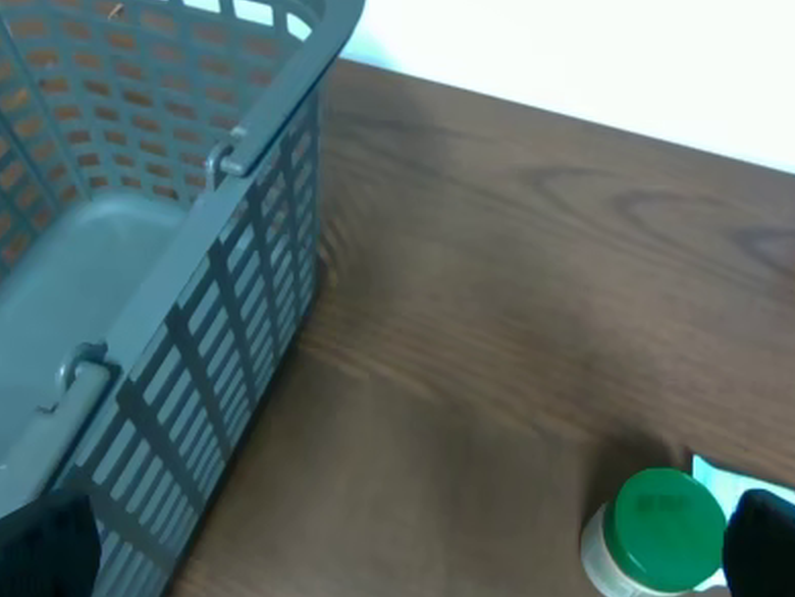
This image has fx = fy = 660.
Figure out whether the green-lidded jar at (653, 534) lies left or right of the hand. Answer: Right.
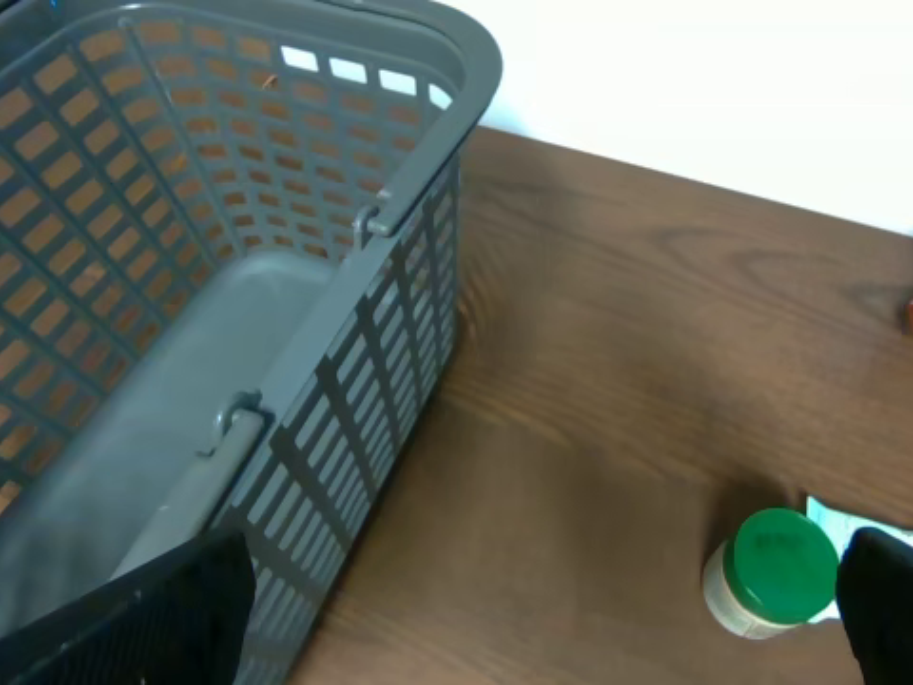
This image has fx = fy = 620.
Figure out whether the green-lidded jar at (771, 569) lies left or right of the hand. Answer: Right.
